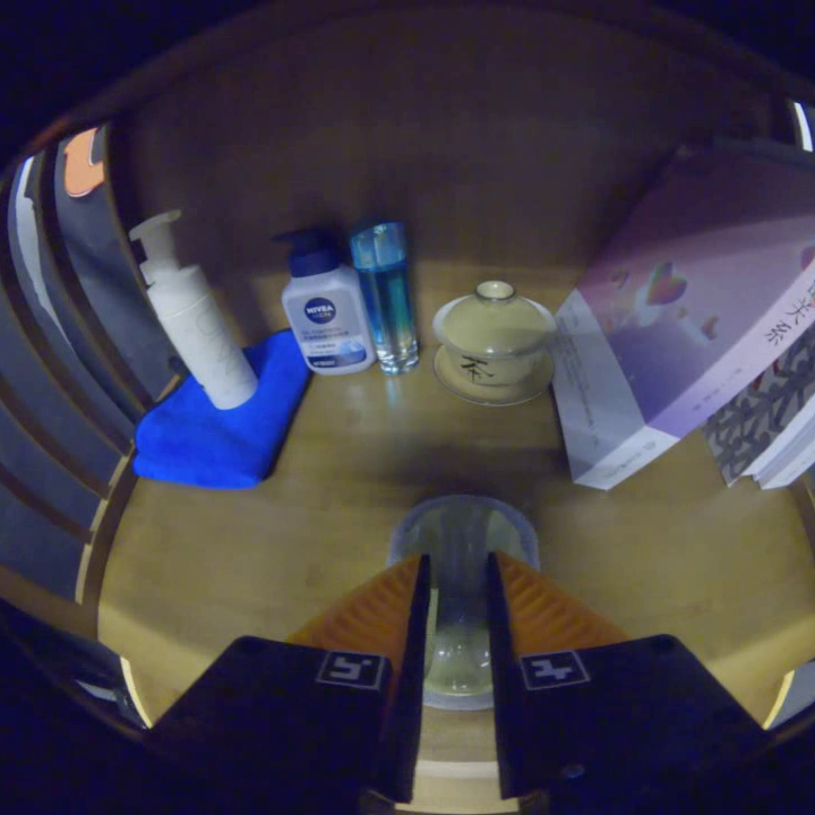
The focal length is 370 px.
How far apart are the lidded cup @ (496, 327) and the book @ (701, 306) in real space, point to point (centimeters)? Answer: 12.3 centimeters.
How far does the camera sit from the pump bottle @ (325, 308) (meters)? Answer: 0.230 meters.
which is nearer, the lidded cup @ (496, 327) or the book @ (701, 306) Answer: The book.
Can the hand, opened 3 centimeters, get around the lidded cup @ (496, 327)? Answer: No.
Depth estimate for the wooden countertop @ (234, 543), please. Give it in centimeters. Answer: 17.8 centimeters.
